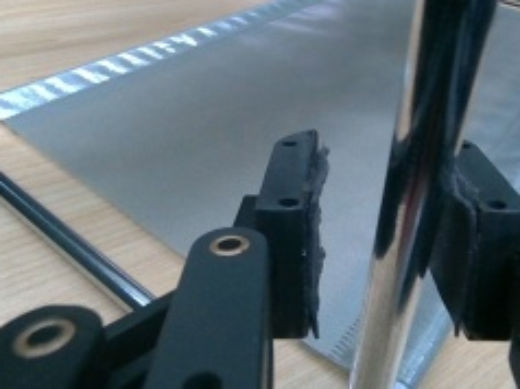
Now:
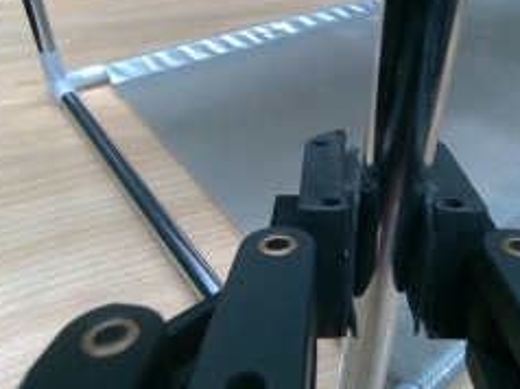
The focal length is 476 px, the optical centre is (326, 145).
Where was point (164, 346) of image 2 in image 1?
on the gripper
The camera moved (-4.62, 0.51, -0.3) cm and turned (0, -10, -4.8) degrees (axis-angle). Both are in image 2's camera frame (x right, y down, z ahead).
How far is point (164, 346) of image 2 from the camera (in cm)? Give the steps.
Match in image 1: it moves with the camera, so can't triangulate
Depth ~ 5.8 cm
